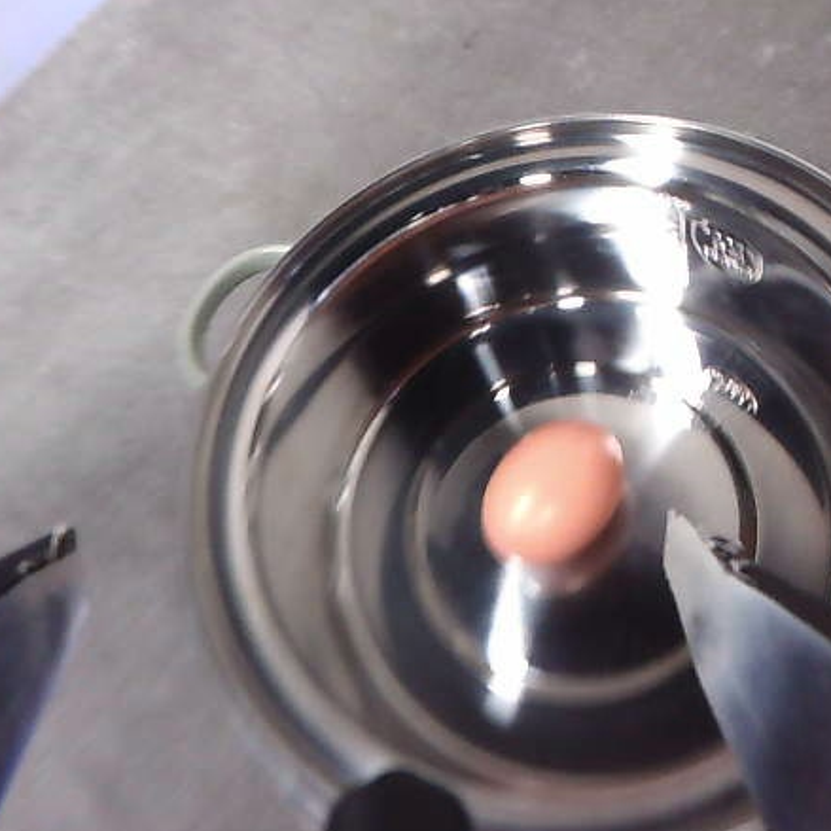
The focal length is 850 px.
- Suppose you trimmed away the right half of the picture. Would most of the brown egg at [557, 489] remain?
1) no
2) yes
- 1
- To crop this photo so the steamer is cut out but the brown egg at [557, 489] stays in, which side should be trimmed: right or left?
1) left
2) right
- 1
